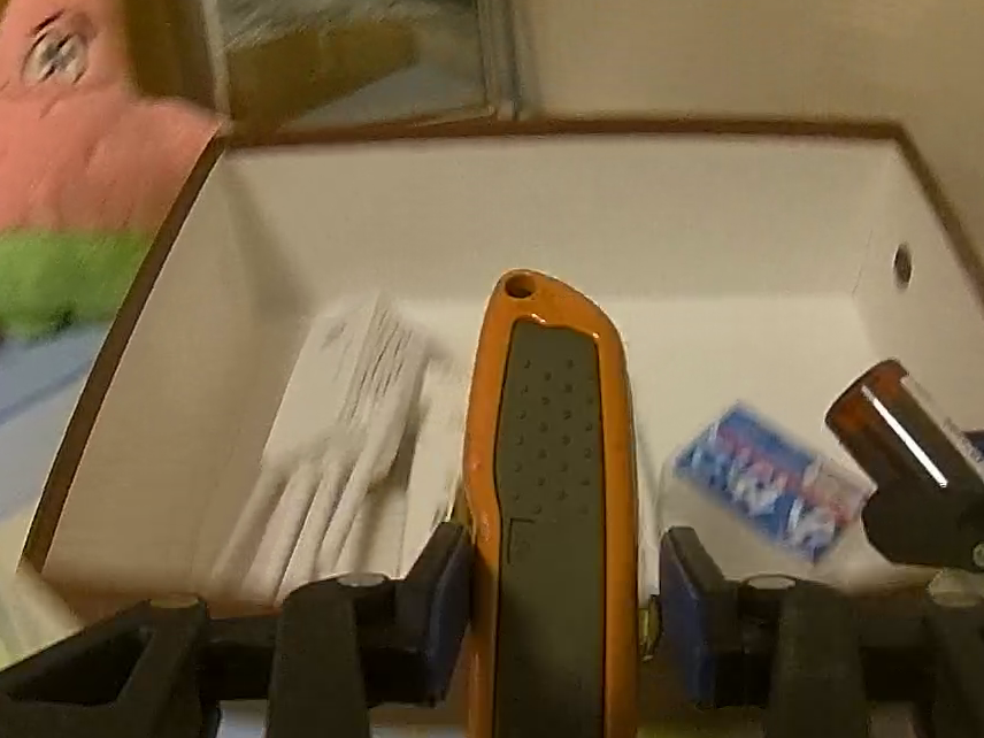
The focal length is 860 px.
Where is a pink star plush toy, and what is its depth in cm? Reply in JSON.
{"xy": [54, 112], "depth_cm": 38.0}
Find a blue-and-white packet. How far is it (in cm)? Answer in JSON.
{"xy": [767, 485], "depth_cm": 34.3}
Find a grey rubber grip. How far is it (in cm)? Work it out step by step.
Position in the image: (552, 513)
Edge pixels: (501, 551), (602, 551)
Size in pixels = 602 - 501 = 101 px
Real size ≈ 1.8 cm
Depth = focal length · real size / size in pixels = 860 · 1.8 / 101 = 15.3 cm
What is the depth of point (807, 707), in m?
0.07
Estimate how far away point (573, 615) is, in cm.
14.0
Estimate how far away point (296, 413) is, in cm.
36.6
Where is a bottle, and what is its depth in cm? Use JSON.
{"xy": [898, 416], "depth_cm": 18.2}
